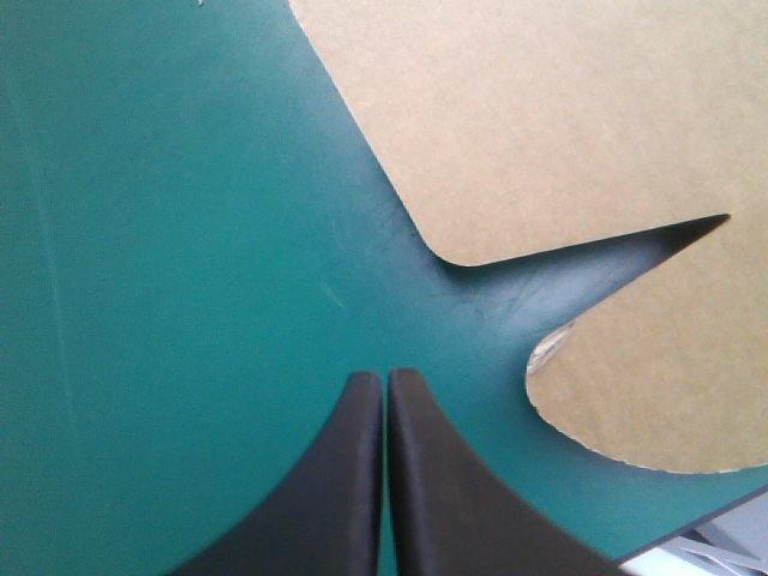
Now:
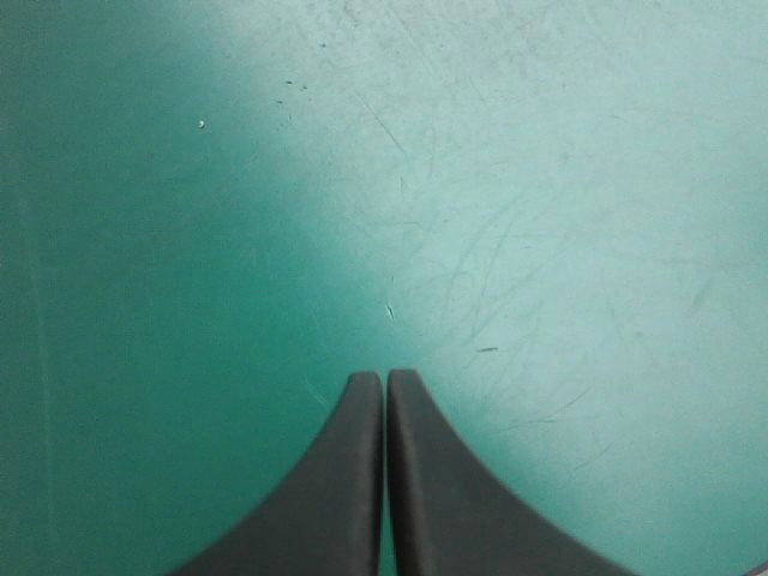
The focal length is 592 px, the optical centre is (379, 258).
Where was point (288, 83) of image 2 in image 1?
out of view
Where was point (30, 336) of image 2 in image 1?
[37, 238]
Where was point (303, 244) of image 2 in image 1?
[317, 138]
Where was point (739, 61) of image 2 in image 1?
out of view
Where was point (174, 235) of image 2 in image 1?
[179, 130]
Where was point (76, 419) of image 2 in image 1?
[90, 322]
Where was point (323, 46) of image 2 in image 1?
out of view
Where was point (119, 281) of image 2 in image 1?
[124, 180]
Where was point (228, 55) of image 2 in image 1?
out of view
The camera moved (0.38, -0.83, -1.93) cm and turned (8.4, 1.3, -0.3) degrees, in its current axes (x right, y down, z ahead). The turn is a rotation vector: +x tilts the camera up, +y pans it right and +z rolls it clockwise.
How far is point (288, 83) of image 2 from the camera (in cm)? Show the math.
In image 1: out of view, so can't triangulate
Estimated depth ~ 34.8 cm
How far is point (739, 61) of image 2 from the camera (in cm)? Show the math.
In image 1: out of view, so can't triangulate
Estimated depth ~ 30.3 cm
